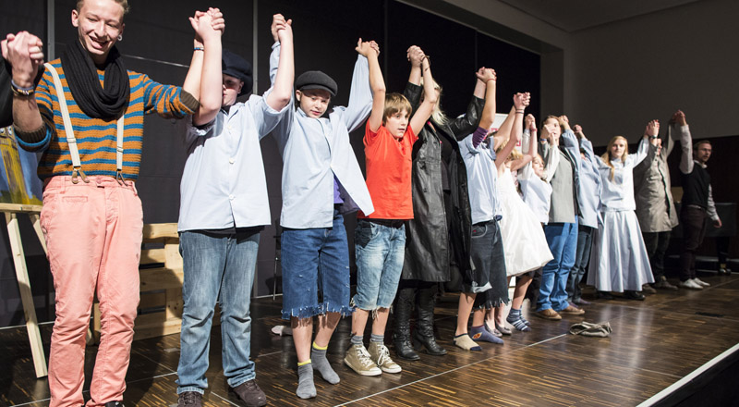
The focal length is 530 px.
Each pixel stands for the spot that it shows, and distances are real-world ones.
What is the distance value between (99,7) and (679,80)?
947cm

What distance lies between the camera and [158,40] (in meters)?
4.67

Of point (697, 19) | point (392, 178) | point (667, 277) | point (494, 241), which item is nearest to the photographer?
point (392, 178)

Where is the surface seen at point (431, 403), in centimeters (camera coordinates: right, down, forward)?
(26, 83, 219)

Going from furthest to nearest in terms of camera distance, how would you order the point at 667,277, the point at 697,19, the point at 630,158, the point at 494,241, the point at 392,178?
1. the point at 697,19
2. the point at 667,277
3. the point at 630,158
4. the point at 494,241
5. the point at 392,178

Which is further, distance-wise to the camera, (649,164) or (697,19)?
(697,19)

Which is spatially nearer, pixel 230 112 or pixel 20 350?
pixel 230 112

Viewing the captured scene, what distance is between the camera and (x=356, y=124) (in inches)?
104

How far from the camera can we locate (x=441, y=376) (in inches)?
101

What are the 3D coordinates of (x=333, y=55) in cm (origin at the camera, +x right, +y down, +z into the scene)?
(-41, -168, 603)

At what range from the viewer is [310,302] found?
7.45 feet

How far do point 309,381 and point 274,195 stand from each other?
138 inches

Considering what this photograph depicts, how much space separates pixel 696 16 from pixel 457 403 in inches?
354

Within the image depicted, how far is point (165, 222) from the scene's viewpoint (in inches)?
187

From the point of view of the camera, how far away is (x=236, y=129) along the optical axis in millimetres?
2090

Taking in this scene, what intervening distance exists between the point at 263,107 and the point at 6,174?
1.42m

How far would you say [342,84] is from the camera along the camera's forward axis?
20.1ft

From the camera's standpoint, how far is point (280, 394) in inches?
90.0

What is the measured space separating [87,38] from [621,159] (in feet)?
15.9

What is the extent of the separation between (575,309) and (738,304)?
1.78m

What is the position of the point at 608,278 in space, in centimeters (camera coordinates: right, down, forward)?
(232, 73, 513)

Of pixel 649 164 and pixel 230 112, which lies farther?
pixel 649 164

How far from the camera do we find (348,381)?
2475mm
